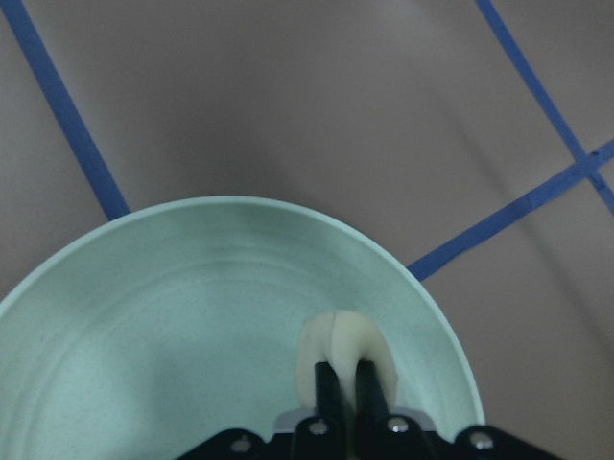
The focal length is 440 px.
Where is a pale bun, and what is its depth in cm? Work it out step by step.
Position in the image: (338, 335)
Endpoints: (297, 359), (393, 358)
Span in the image = sqrt((393 - 297)^2 + (359 - 358)^2) = 96 px
Actual span: about 3.7 cm
Distance from the camera = focal length * actual span / span in the image = 440 * 3.7 / 96 = 17.0 cm
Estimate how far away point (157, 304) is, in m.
0.188
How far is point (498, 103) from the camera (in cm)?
26.4
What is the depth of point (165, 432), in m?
0.177
